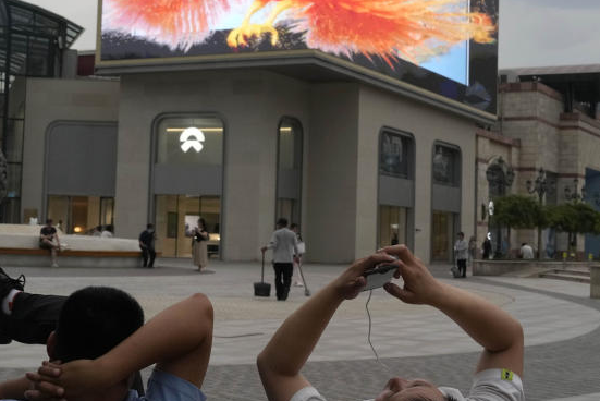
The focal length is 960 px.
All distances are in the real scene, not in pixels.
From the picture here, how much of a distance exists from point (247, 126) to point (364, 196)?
6.64 meters

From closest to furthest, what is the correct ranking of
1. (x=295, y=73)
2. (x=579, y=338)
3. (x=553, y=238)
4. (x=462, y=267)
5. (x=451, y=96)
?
(x=579, y=338), (x=462, y=267), (x=295, y=73), (x=451, y=96), (x=553, y=238)

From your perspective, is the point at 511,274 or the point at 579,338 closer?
the point at 579,338

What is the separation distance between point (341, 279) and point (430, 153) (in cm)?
4887

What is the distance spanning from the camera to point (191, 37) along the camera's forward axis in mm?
40855

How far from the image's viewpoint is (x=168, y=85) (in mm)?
43774

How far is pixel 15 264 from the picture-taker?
26700 mm

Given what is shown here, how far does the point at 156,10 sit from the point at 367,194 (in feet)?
42.0

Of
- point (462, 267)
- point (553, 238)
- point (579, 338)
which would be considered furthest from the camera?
point (553, 238)

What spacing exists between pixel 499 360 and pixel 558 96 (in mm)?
76688

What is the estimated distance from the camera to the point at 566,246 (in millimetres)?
74206

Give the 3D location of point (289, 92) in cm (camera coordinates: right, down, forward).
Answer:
(-50, -493, 4370)

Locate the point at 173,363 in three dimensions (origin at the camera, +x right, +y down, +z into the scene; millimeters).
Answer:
(-365, 470, 2781)

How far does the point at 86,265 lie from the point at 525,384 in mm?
21454

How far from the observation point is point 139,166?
4392 cm

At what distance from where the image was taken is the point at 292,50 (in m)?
39.2

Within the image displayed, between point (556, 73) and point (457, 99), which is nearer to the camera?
point (457, 99)

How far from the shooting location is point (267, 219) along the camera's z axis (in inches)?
1644

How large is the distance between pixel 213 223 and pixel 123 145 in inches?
228

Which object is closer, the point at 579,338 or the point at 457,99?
the point at 579,338

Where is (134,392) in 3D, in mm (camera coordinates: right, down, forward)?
(-496, 576, 2881)

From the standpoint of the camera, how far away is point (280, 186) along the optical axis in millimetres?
42967

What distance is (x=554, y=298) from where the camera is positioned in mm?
22795
